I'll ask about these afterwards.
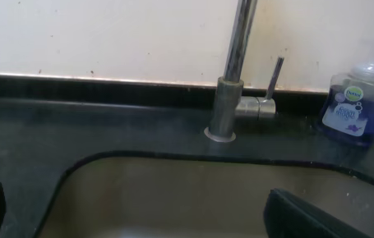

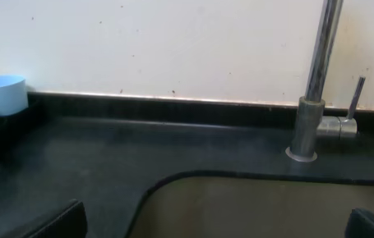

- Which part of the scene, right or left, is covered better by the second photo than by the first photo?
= left
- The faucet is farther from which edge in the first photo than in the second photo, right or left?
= right
